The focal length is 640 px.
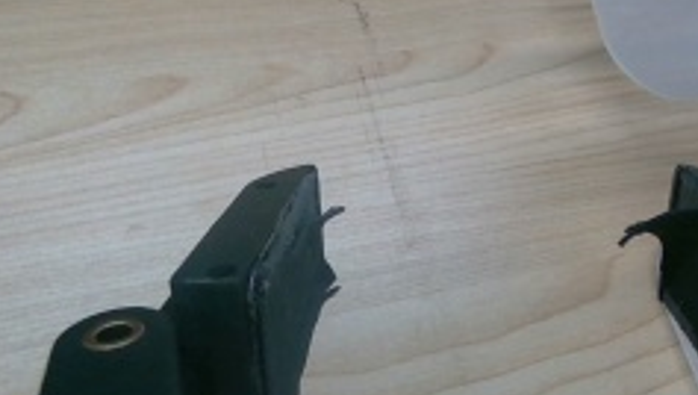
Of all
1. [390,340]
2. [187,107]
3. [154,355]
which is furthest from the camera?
[187,107]

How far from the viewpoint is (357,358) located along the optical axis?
0.637 feet

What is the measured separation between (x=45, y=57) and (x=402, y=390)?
16.5 cm

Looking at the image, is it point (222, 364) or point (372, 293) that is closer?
point (222, 364)

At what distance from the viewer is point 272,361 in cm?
8.3

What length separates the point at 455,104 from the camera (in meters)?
0.239

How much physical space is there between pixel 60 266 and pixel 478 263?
128 mm

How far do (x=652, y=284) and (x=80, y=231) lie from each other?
187 mm

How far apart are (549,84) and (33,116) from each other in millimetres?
182

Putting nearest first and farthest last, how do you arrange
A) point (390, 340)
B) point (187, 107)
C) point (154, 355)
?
point (154, 355)
point (390, 340)
point (187, 107)

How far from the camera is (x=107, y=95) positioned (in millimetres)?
232

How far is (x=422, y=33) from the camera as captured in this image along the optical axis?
253mm

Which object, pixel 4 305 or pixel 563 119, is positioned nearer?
pixel 4 305

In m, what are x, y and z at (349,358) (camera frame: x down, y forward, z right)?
(0.049, 0.194, 0.001)

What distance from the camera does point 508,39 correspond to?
255mm

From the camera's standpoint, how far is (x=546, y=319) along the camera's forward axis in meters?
0.202

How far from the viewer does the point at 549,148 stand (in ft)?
0.764

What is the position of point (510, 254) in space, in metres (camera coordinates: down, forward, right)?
(0.020, 0.212, 0.055)

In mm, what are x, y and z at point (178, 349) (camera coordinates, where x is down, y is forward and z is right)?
(19, 81, -20)

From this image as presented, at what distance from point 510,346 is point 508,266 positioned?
0.090 ft

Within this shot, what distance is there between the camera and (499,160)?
229mm

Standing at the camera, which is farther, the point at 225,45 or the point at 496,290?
the point at 225,45

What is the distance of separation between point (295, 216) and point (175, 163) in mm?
130
